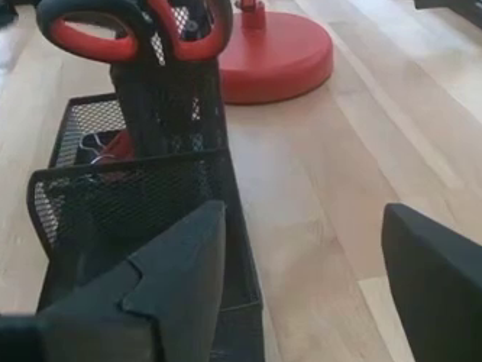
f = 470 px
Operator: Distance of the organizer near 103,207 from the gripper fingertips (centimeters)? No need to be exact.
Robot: Around 18cm to the organizer near 103,207.
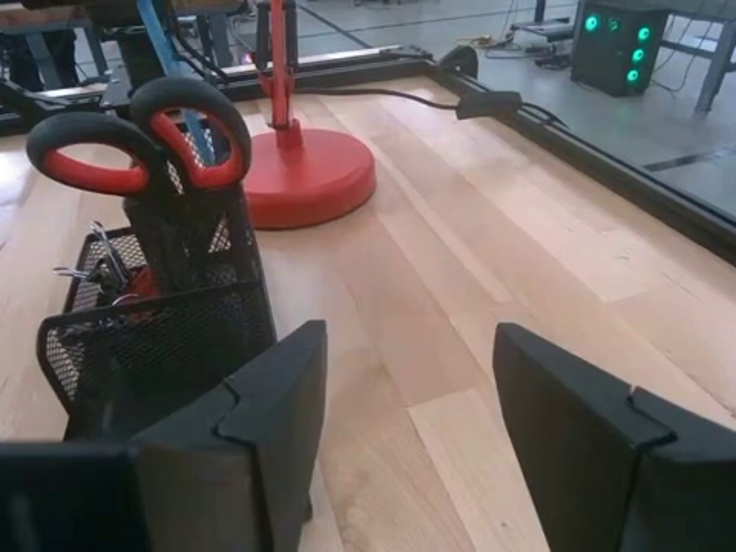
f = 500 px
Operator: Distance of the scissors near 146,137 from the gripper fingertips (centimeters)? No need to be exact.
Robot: Around 13cm to the scissors near 146,137.
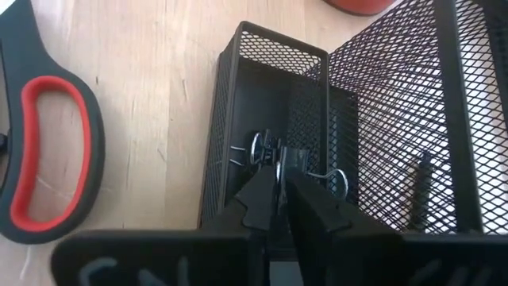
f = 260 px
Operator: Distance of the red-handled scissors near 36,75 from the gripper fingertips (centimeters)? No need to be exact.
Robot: Around 11cm to the red-handled scissors near 36,75.
